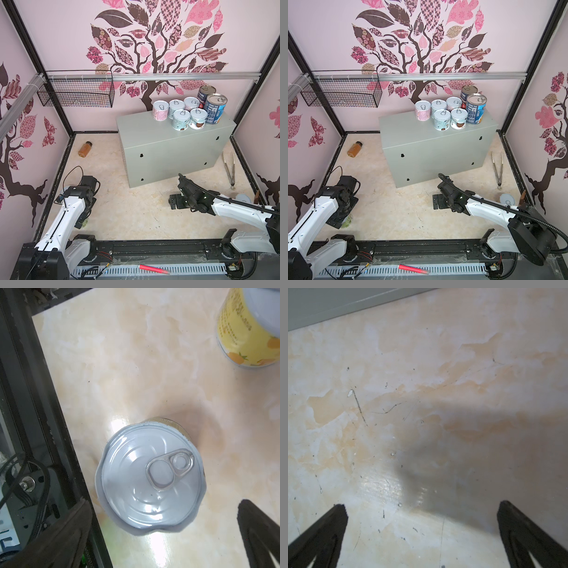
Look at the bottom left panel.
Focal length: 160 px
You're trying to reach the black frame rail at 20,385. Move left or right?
left

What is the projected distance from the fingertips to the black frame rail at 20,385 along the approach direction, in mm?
approx. 109 mm

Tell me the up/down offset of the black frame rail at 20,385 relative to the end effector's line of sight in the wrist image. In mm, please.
44 mm up

